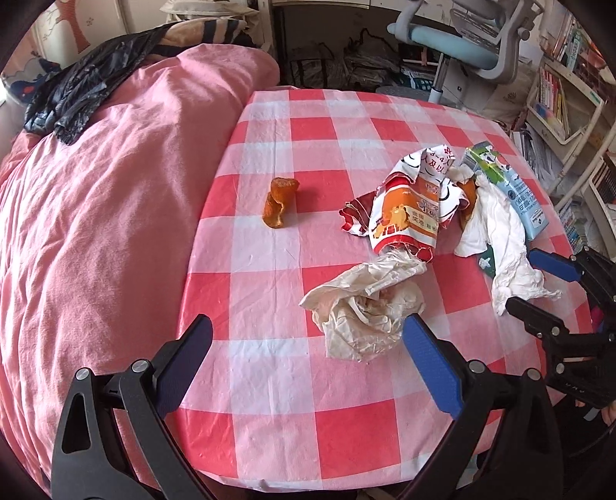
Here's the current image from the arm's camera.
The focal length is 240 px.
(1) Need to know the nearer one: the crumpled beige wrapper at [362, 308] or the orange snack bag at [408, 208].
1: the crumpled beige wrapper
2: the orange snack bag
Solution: 1
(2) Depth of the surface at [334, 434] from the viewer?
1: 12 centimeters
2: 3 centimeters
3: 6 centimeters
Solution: 1
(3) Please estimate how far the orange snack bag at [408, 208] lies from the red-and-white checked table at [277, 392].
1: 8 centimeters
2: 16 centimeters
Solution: 2
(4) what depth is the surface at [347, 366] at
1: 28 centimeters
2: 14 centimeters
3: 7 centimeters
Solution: 2
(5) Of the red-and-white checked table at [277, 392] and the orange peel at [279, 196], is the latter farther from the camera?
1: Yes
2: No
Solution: 1
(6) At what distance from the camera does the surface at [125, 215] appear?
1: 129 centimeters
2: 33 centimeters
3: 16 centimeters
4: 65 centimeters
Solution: 3
